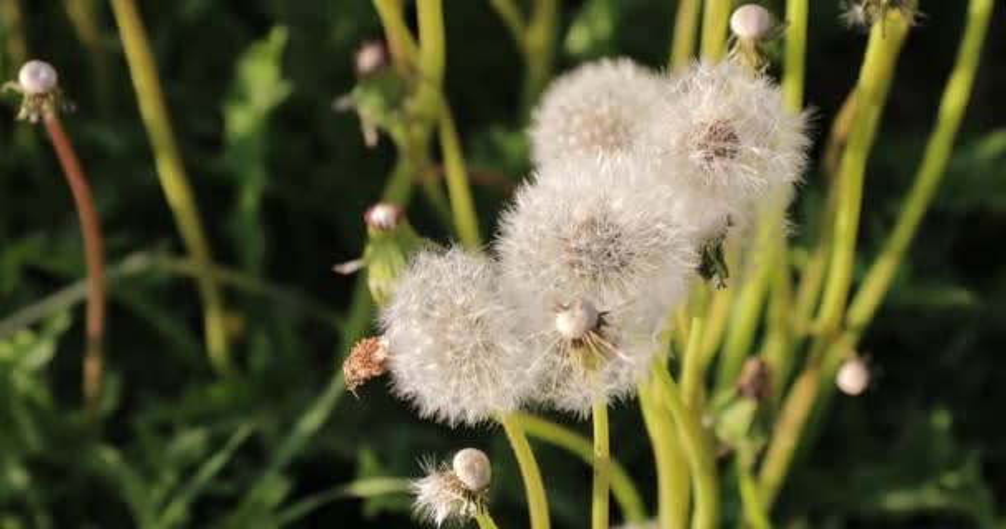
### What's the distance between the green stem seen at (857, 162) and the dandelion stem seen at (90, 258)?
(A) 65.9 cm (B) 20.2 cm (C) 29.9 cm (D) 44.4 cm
(B)

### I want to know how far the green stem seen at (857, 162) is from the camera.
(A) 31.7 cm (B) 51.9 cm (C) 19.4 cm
(B)

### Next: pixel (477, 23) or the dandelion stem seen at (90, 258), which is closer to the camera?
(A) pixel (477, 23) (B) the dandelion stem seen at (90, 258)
(B)

